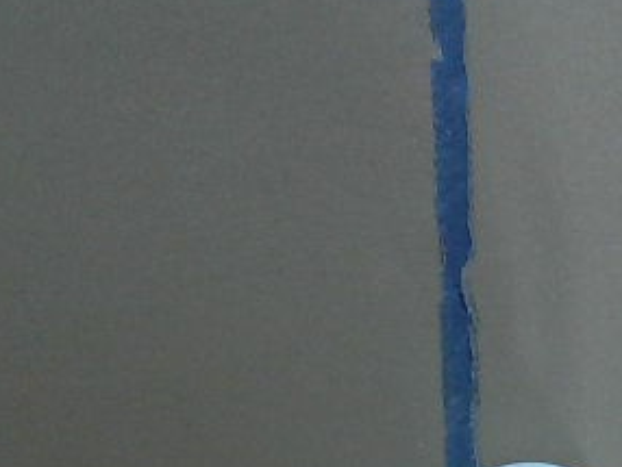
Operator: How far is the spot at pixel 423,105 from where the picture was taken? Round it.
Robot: ~27 centimetres
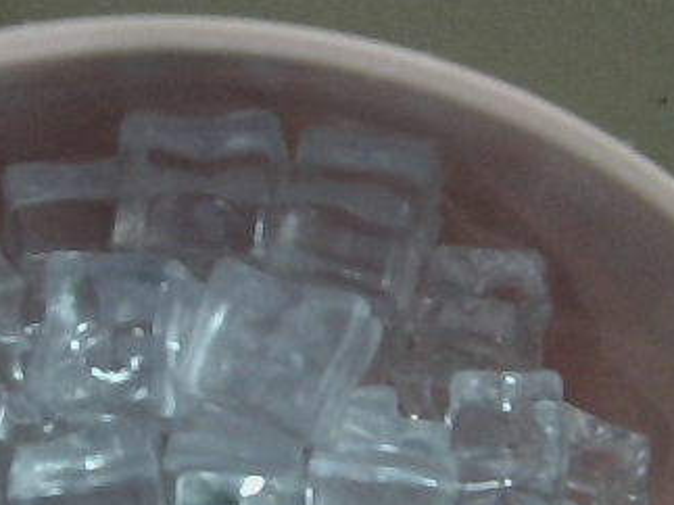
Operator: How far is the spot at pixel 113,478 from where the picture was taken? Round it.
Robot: ~15 centimetres
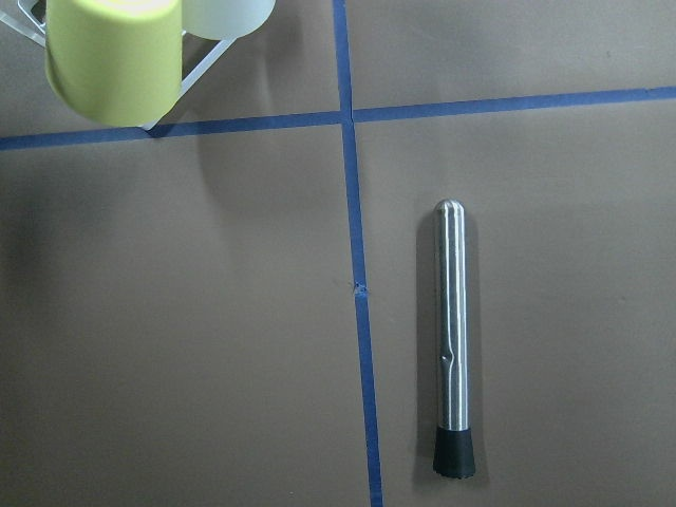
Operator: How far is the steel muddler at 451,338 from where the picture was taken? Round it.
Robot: ~37 centimetres
